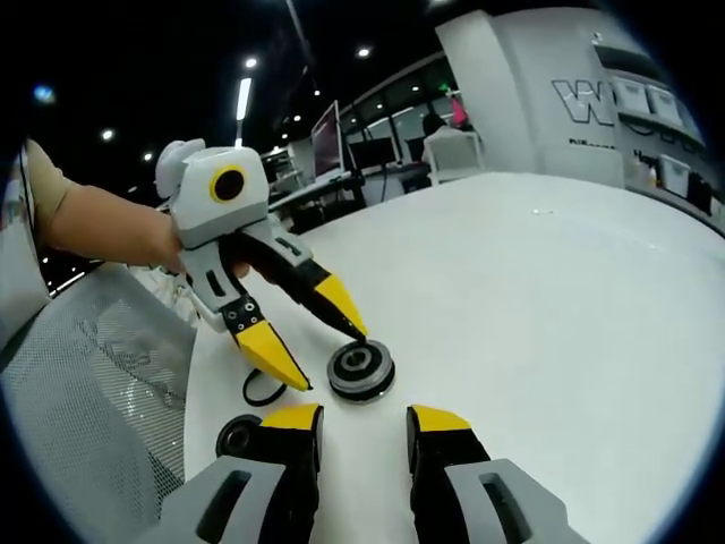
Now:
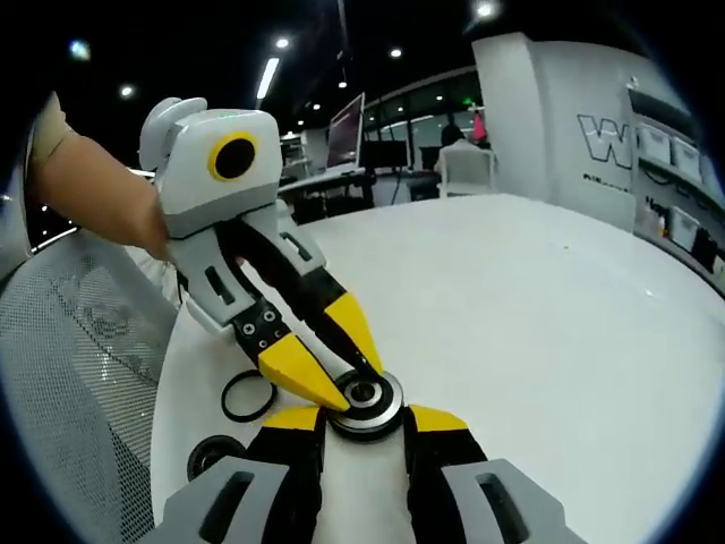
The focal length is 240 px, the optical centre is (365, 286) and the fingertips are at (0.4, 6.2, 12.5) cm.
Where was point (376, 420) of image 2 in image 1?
[368, 379]
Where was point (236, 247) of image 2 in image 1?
[239, 255]
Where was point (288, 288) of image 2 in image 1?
[285, 280]
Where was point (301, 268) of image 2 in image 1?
[294, 261]
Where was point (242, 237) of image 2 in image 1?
[245, 250]
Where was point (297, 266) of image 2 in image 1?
[290, 261]
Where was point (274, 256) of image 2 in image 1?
[272, 257]
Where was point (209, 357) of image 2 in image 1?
[226, 361]
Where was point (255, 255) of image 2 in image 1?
[256, 259]
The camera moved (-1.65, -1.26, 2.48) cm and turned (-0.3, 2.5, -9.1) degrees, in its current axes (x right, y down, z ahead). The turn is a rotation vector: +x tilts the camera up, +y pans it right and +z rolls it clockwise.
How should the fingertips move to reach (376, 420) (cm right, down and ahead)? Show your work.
Match in image 1: (368, 379)
Lens distortion: too large to triangulate
Estimated depth ≈ 10.4 cm
Right of the camera ≈ 0.5 cm
Down from the camera ≈ 6.5 cm
From the fingertips = (right, down, depth) - fingertips = (0.5, 6.5, 10.4) - (0.4, 6.2, 12.5) = (0.1, 0.3, -2.1) cm
Would closing now pinch that exact spot? yes
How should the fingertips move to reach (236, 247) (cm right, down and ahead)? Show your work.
Match in image 1: (239, 255)
Lens distortion: too large to triangulate
Estimated depth ≈ 14.8 cm
Right of the camera ≈ -9.0 cm
Down from the camera ≈ -2.7 cm
From the fingertips = (right, down, depth) - fingertips = (-9.0, -2.7, 14.8) - (0.4, 6.2, 12.5) = (-9.4, -8.9, 2.3) cm
Would closing now pinch that exact spot? no
